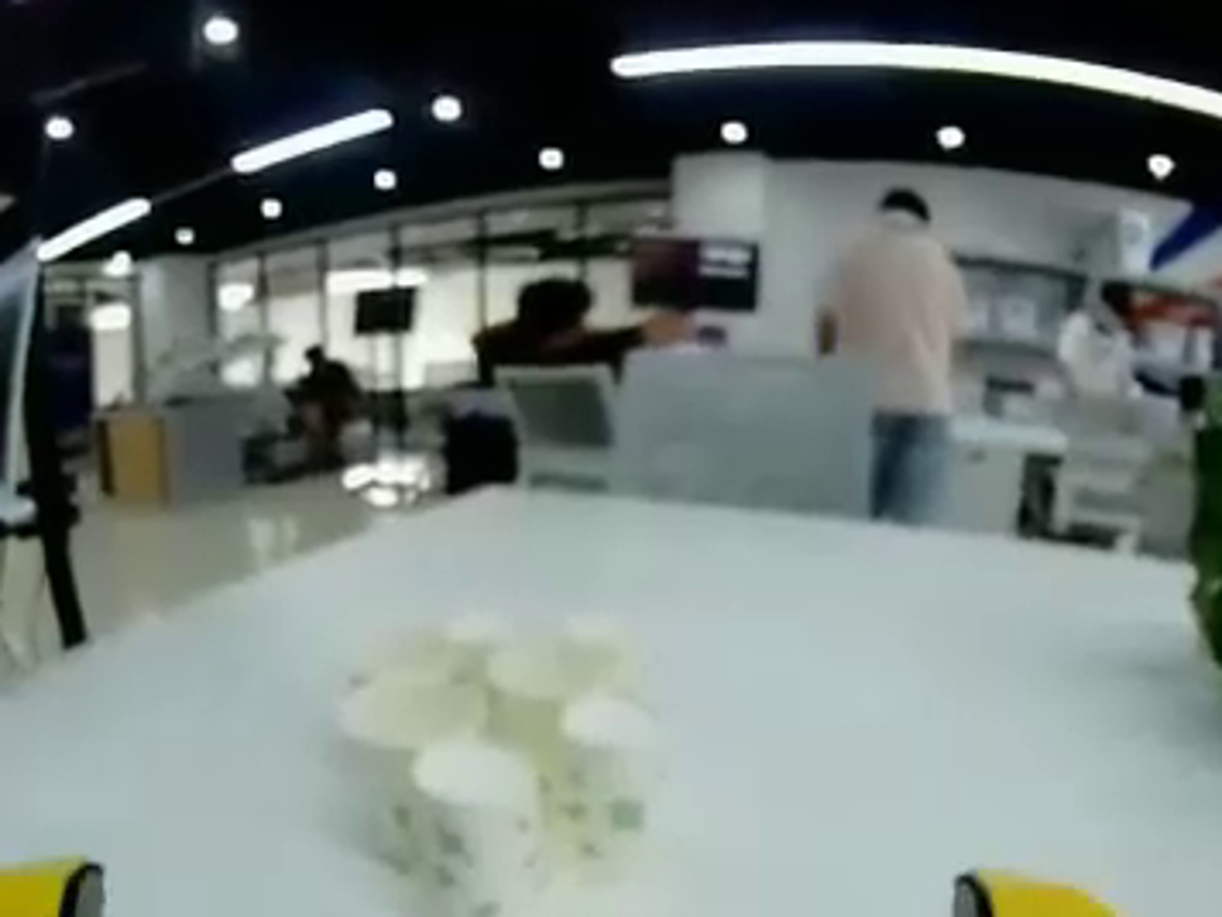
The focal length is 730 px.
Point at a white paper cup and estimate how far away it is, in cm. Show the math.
Location: (478, 839)
Opposite edges: (415, 843), (539, 838)
Span in pixels = sqrt((539 - 415)^2 + (843 - 838)^2) = 124 px
True span ≈ 5.3 cm
Depth = focal length * true span / span in pixels = 730 * 5.3 / 124 = 31.2 cm
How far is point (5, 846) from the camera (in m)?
0.338
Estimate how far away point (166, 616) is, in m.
0.726
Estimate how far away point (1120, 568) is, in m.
0.805
